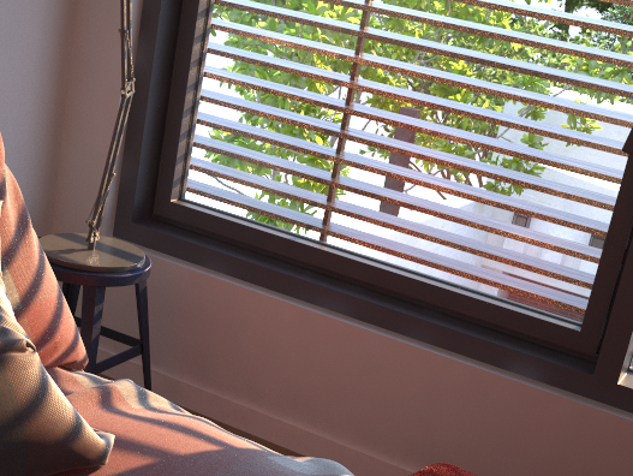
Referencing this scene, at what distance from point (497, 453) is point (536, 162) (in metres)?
0.75

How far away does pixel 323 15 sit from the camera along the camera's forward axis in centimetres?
294

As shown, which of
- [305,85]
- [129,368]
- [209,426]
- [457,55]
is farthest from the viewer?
[129,368]

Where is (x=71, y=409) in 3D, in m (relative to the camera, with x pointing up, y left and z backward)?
(-0.26, 0.37, -1.59)

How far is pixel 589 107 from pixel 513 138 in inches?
8.1

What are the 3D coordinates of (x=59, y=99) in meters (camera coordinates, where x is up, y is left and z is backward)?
(0.40, 0.75, -3.13)

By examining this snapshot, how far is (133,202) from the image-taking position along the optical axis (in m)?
3.17

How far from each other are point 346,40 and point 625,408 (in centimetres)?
121

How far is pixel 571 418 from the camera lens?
2.60 meters

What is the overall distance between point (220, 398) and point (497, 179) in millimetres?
1008

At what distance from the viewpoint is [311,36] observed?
9.71ft

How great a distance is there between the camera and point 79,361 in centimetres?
209

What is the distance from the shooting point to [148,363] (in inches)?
115

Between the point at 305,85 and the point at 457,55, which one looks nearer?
the point at 457,55

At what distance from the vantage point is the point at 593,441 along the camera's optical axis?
258cm

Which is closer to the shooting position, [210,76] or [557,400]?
[557,400]

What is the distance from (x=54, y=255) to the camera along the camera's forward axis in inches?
105

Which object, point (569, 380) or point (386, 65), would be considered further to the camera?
point (386, 65)

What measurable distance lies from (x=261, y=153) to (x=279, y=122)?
110 millimetres

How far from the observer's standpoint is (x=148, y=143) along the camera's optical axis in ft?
10.3

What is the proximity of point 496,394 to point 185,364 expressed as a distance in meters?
0.94

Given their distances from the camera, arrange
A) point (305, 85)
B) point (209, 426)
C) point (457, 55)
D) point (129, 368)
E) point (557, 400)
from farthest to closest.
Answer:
point (129, 368)
point (305, 85)
point (457, 55)
point (557, 400)
point (209, 426)

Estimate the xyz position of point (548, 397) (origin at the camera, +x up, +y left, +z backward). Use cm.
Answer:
(-40, -58, -262)
